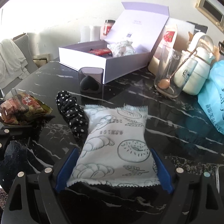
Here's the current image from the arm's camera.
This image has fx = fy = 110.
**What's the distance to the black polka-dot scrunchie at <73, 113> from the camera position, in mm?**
From the lens, the black polka-dot scrunchie at <73, 113> is about 131 millimetres away.

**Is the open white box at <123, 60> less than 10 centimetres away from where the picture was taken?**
no

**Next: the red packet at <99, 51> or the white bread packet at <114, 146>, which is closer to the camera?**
Looking at the red packet at <99, 51> and the white bread packet at <114, 146>, the camera sits closer to the white bread packet.

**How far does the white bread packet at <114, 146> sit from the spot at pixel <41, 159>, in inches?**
In the real scene, the spot at pixel <41, 159> and the white bread packet at <114, 146> are separated by 3.9 inches, point to point.

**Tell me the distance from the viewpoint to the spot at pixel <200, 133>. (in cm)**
The range from the camera to the spot at pixel <200, 133> is 16.3 centimetres.

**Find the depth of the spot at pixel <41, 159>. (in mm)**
The depth of the spot at pixel <41, 159> is 106 millimetres.

